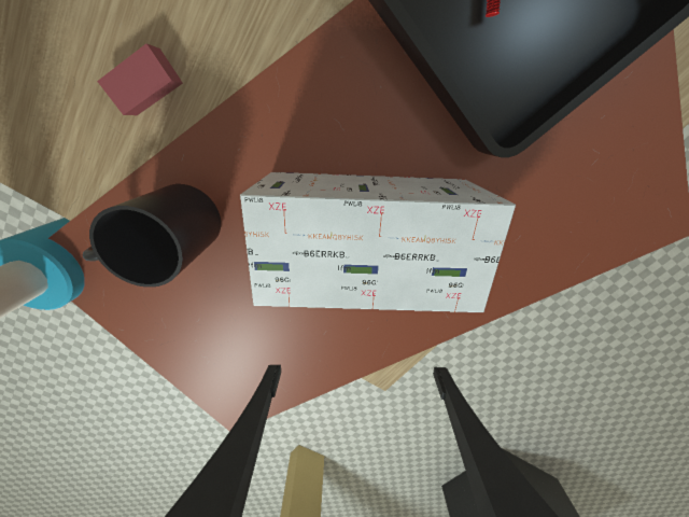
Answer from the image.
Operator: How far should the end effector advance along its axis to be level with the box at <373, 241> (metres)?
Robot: ~0.094 metres.
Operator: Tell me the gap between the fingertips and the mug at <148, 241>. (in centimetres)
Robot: ~26.1 centimetres.
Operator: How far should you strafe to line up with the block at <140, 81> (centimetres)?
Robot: 17.7 centimetres left.
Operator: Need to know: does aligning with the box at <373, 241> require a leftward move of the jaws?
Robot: No.
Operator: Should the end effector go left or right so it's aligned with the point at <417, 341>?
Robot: Right.
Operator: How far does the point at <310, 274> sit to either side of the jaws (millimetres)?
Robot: 34 millimetres left.
